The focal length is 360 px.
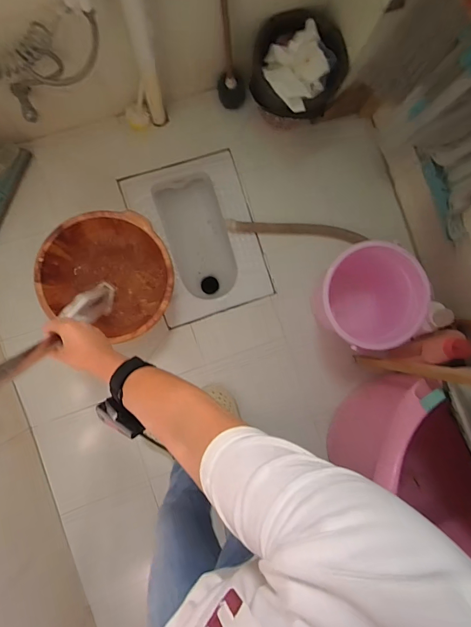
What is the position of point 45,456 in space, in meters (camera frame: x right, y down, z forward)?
(-0.651, 0.492, 1.229)

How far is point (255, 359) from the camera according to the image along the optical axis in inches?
54.37

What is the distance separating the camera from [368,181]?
139.0 cm

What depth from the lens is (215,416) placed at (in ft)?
1.220

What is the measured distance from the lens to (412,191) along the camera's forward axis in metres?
1.254

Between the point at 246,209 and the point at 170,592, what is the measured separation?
113.6 cm

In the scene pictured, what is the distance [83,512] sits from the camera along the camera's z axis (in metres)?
1.254

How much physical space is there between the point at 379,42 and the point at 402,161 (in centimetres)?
35.8

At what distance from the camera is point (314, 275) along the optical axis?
130.5 cm

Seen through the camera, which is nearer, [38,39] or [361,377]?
[38,39]

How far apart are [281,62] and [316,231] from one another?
53.3 cm

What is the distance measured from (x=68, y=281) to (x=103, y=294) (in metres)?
0.111

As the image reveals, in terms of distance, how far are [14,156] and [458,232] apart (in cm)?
145.0

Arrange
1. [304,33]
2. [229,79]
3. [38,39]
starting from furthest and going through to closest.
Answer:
[229,79]
[304,33]
[38,39]

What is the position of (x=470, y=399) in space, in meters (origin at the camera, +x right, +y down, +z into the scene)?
(0.519, 0.190, 0.790)

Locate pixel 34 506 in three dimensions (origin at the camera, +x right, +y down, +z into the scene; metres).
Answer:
(-0.628, 0.603, 1.119)

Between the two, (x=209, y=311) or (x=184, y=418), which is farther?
(x=209, y=311)

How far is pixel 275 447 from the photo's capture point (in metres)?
0.316

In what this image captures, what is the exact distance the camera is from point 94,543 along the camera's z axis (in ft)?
4.151

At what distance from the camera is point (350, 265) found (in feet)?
4.681

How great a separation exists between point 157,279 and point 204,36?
29.98 inches

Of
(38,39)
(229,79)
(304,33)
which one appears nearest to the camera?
(38,39)

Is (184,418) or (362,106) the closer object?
(184,418)
